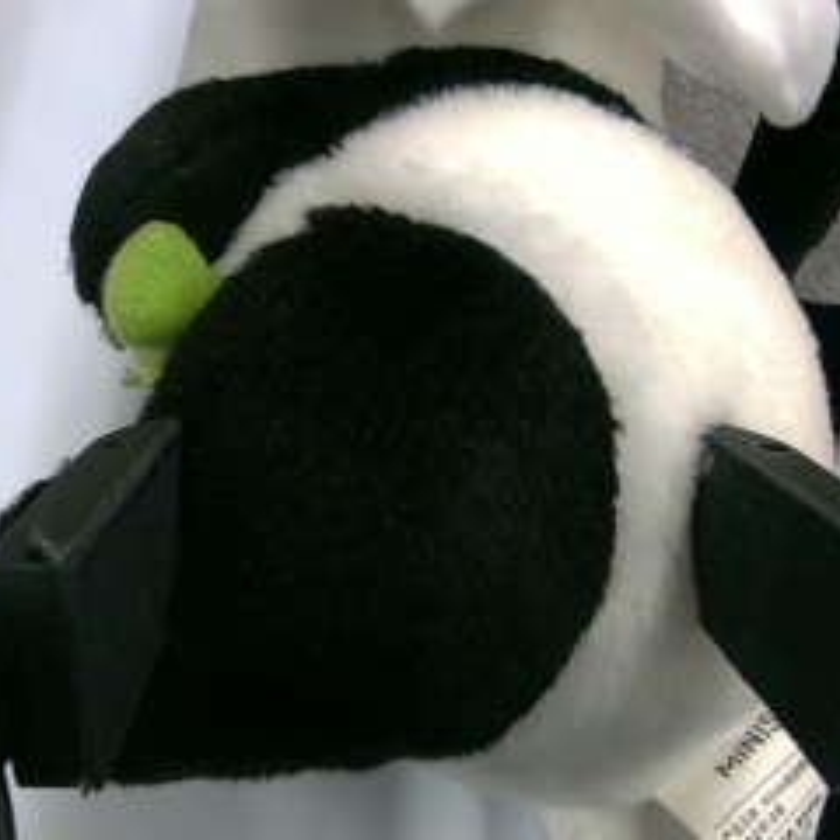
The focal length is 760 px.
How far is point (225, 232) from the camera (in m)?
0.101
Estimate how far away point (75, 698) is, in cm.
6.6
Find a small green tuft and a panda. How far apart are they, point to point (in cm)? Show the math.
Small green tuft: pixel (155, 278), depth ≈ 9.0 cm
Panda: pixel (411, 526), depth ≈ 8.7 cm
Offset across the image ≈ 4.2 cm
Depth offset = 9.0 - 8.7 = 0.3 cm
Straight-line distance = √(offset across the image² + depth offset²) = √(4.2² + 0.3²) = 4.2 cm
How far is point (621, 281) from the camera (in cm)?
9.4
